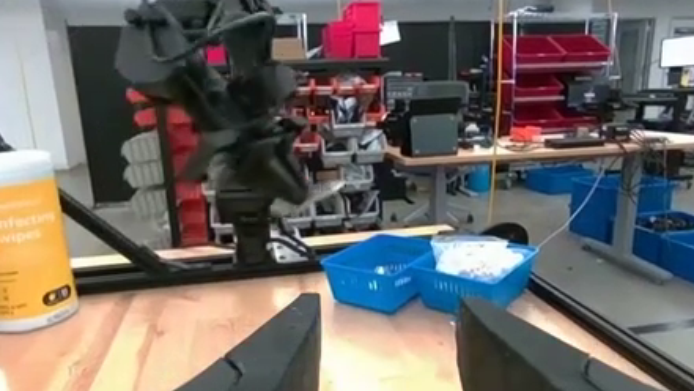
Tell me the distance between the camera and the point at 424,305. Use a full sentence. The photo places the point at 424,305 at a depth of 0.65 m.
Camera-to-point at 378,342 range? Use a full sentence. Seen from the camera, the point at 378,342 lies at a depth of 0.56 m.
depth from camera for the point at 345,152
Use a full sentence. The point at 345,152 lies at roughly 2.39 m from the camera.
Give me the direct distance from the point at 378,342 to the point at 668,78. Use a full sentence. The point at 668,78 lies at a distance from the point at 378,342 of about 5.59 m.
